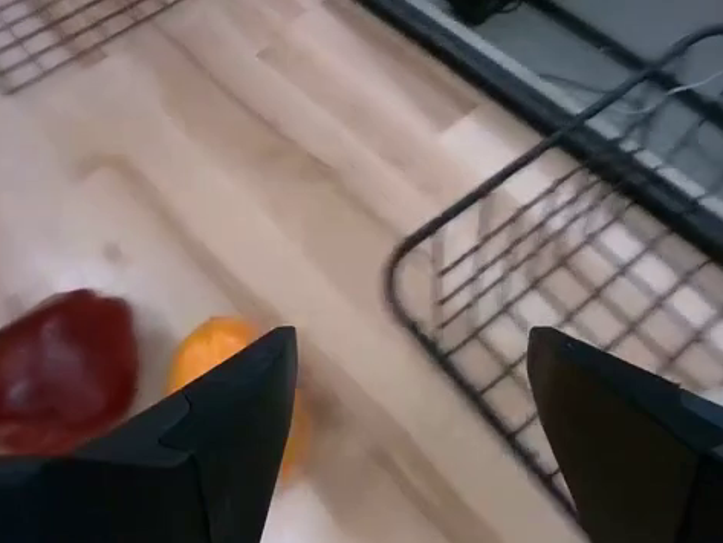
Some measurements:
Prompt: What's the depth of the surface at (x=462, y=370) in this frame?
(A) 7 inches
(B) 11 inches
(C) 5 inches
Response: (B) 11 inches

Prompt: please estimate depth for the surface at (x=606, y=86)
(A) 57 inches
(B) 34 inches
(C) 20 inches
Response: (A) 57 inches

Prompt: Using depth, how far is the surface at (x=462, y=370) from the surface at (x=670, y=245)?
(A) 12 inches
(B) 25 inches
(C) 50 inches
(D) 6 inches
Response: (D) 6 inches

Prompt: Please report the distance between the lens and the surface at (x=202, y=410). Measure in inches. Roughly is fine.
Response: 3 inches

Prompt: Find the depth of the surface at (x=581, y=320).
(A) 12 inches
(B) 5 inches
(C) 25 inches
(D) 55 inches
Response: (A) 12 inches

Prompt: Depth estimate for the surface at (x=670, y=245), please.
(A) 3 inches
(B) 25 inches
(C) 6 inches
(D) 12 inches
Response: (D) 12 inches

Prompt: Which lies at the greater depth: the surface at (x=671, y=479) or the surface at (x=447, y=147)?
(A) the surface at (x=447, y=147)
(B) the surface at (x=671, y=479)
Response: (A) the surface at (x=447, y=147)

